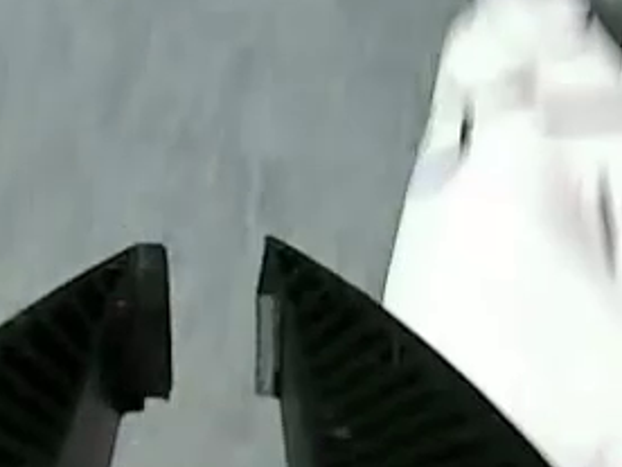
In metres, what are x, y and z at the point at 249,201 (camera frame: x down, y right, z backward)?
(-0.008, -0.016, -0.273)

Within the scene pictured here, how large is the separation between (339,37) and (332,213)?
0.047 metres

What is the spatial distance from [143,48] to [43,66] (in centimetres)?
2.6

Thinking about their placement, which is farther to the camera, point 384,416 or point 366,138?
point 366,138

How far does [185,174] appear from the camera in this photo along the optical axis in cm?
26.9

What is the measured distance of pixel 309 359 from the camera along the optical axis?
111 millimetres

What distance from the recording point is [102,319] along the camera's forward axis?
4.67 inches

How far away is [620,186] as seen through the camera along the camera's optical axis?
0.280 m

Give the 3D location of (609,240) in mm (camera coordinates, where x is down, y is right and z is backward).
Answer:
(1, 78, -281)

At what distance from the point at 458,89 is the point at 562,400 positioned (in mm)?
85

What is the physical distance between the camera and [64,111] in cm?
26.1

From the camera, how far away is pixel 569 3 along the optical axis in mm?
276

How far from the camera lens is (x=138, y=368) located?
0.125m

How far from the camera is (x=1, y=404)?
10.2 centimetres

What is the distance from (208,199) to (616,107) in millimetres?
110

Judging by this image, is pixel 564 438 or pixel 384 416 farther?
pixel 564 438

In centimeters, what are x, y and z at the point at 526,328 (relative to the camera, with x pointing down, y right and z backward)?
(2.4, 5.5, -27.9)

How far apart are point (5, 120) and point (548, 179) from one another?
0.468 feet

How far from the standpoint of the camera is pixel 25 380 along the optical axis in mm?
106

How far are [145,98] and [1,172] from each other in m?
0.042
